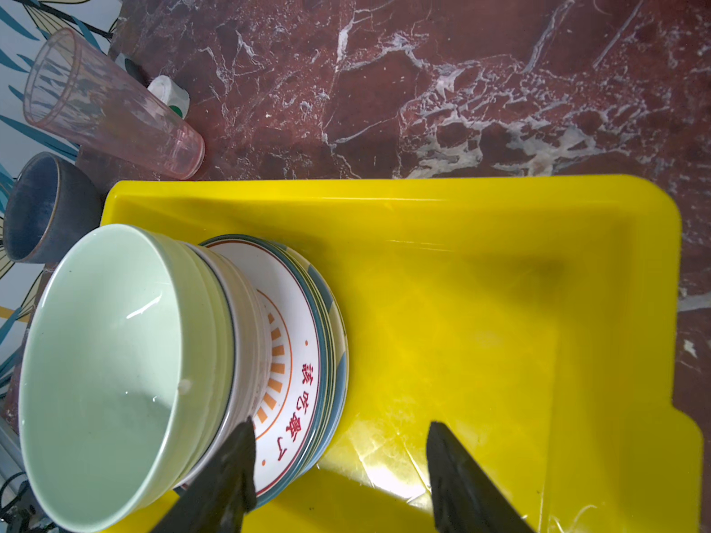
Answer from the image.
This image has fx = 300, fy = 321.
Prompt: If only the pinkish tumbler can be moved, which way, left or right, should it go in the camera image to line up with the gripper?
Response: Right

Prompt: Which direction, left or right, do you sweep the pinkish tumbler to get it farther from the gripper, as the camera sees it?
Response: Left

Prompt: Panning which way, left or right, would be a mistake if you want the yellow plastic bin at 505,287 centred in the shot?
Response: Left

